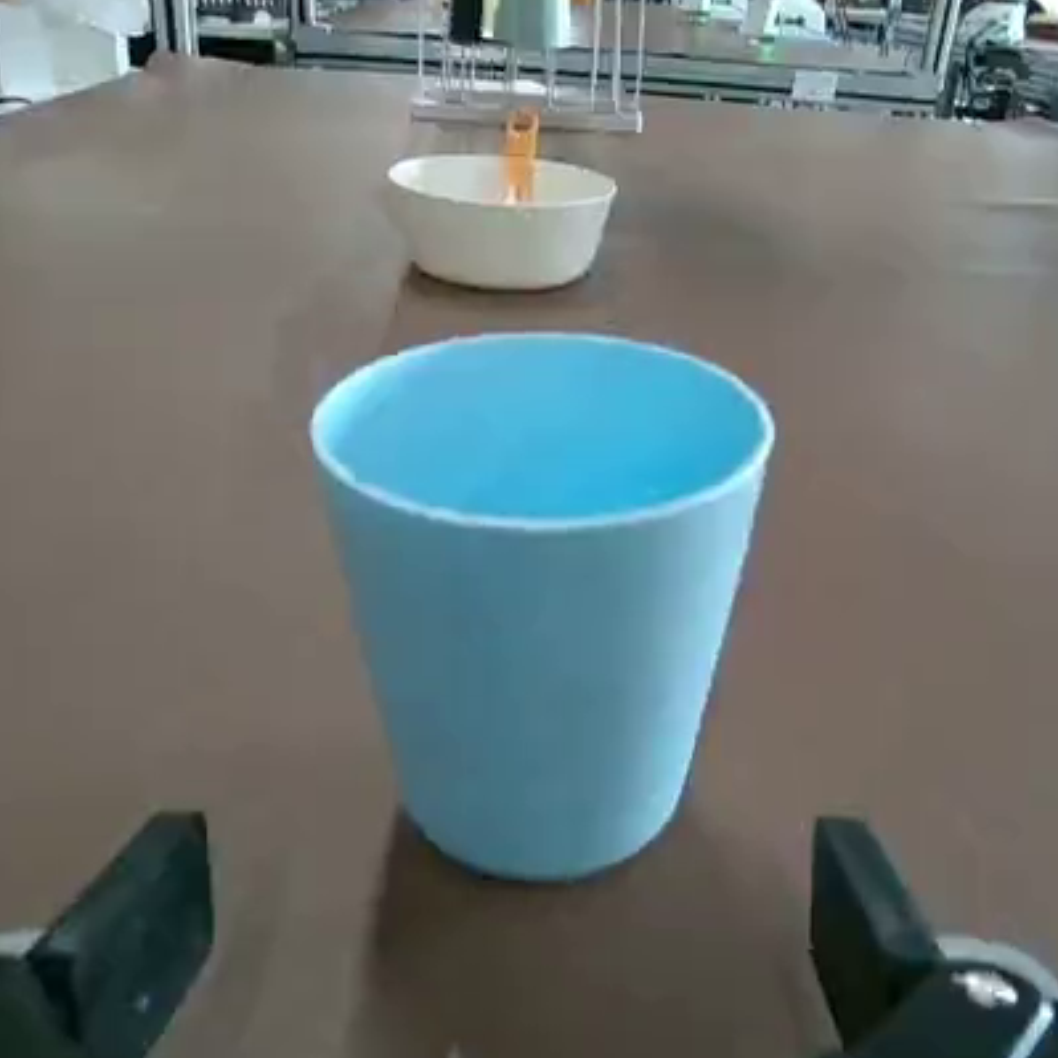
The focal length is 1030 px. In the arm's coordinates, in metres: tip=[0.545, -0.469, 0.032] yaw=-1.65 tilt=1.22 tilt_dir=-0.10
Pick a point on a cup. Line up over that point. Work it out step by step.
Cup: pixel (544, 589)
Where the gripper would land: (510, 987)
Error right in the picture ≈ 0.002 m
Error up in the picture ≈ 0.008 m
Picture right, in the arm's axes = (cos(yaw), sin(yaw)) = (cos(-1.65), sin(-1.65)) = (-0.079, -0.997)
Picture up, in the arm's axes = (-sin(yaw), cos(yaw)) = (0.997, -0.079)
Move = error right × picture right + error up × picture up = 0.002 × (-0.079, -0.997) + 0.008 × (0.997, -0.079) = (0.008, -0.003) m
New position = tip + move = (0.545, -0.469) + (0.008, -0.003) = (0.553, -0.472) m
Length of the move = √(0.008² + (-0.003)²) = 0.009 m
Lined up before moving (within 0.02 m)? 0.009 < 0.02, so yes
